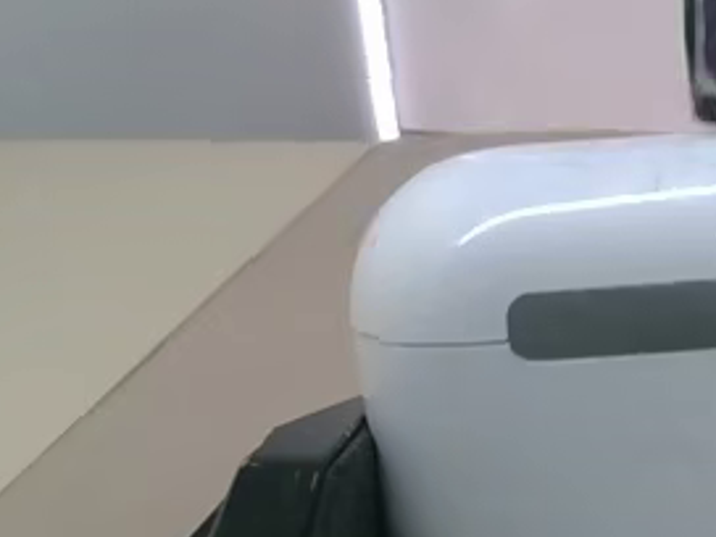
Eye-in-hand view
Give me the range from the camera to point column 267, row 267.
a) 101.2 cm b) 56.8 cm c) 31.9 cm
b
how far away is point column 485, row 269 from the camera in this shot
a) 8.3 cm b) 16.1 cm
a
Give me the depth of point column 712, row 201.
a) 3.7 cm b) 8.0 cm c) 5.5 cm d) 2.5 cm
b
How distant is point column 335, row 438 from point column 712, row 201?
a) 3.7 cm b) 2.5 cm
a
What distance is point column 335, row 438 from the camera at?
a) 3.2 cm b) 8.7 cm c) 5.3 cm d) 1.9 cm
b
